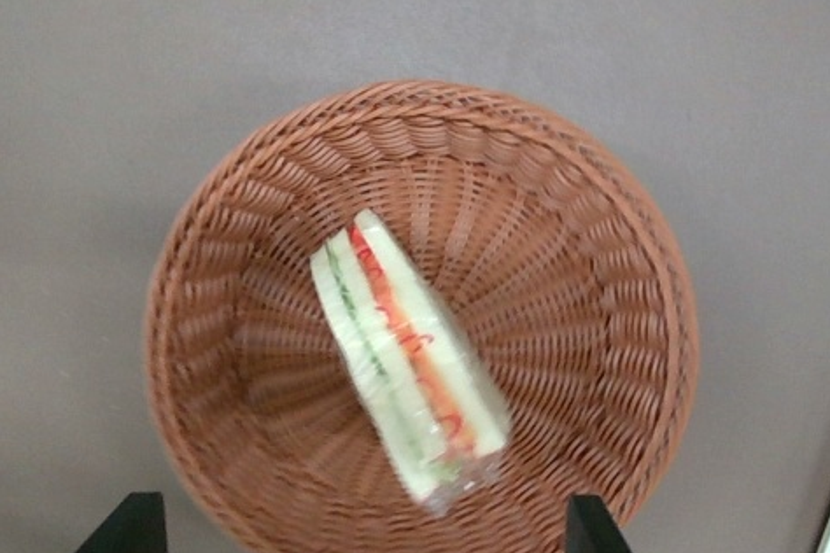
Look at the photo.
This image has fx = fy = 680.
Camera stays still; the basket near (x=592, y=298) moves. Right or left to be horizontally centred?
Left
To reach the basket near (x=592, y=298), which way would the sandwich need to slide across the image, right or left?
Right
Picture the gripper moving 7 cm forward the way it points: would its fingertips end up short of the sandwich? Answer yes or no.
Yes
